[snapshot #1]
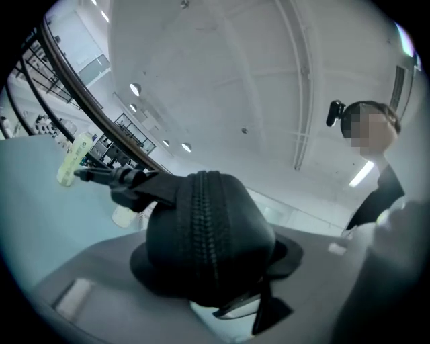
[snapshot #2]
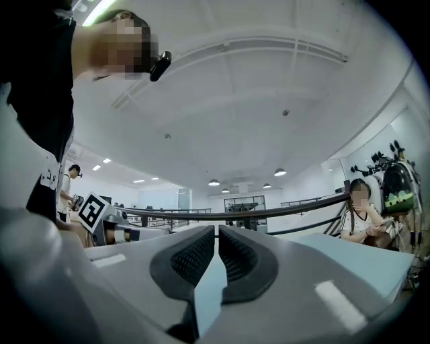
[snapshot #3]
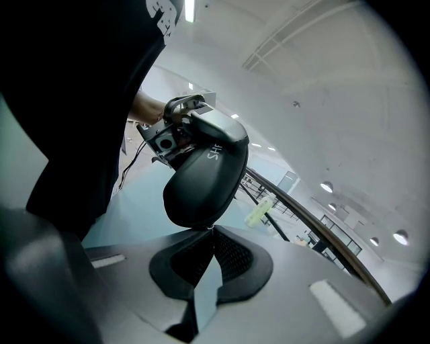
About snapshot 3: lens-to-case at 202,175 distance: 0.09 m.
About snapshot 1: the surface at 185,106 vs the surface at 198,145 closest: The surface at 185,106.
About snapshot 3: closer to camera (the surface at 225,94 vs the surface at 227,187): The surface at 227,187.
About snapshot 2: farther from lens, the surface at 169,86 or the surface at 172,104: The surface at 172,104.
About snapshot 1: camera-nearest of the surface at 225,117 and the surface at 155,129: The surface at 225,117.
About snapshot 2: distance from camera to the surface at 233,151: 4.46 m.
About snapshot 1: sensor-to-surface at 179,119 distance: 4.74 m.
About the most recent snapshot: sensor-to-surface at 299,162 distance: 3.55 m.
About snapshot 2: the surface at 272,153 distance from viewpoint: 4.50 m.
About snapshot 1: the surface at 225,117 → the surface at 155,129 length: 4.92 m.
